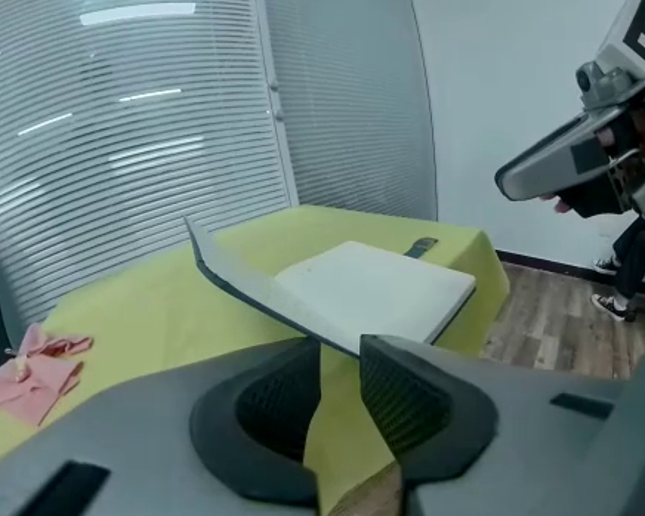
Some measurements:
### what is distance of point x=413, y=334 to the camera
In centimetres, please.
16.6 cm.

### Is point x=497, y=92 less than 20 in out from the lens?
No.

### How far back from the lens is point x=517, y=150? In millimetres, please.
921 mm.

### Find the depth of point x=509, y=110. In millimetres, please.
841 mm.

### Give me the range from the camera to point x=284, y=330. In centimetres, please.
21.7 cm.

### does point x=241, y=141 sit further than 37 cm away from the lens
Yes.

